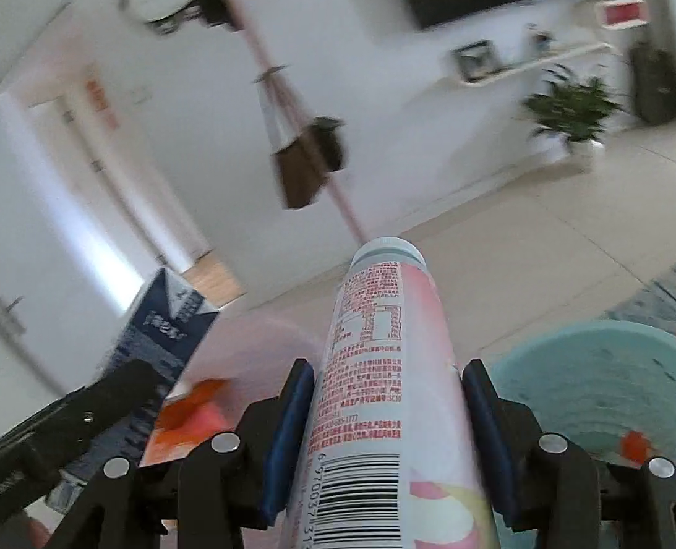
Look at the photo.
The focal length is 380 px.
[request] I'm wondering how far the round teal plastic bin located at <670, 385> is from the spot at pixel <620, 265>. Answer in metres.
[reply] 1.058 metres
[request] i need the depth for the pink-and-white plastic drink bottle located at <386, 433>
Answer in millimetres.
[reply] 81 millimetres
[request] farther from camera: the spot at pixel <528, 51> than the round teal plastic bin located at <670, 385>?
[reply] yes
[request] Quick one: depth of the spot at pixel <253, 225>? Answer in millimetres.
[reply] 1800 millimetres
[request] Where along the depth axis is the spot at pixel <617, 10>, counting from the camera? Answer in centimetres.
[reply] 116.9 centimetres
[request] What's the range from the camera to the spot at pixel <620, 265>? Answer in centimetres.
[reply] 105.7 centimetres
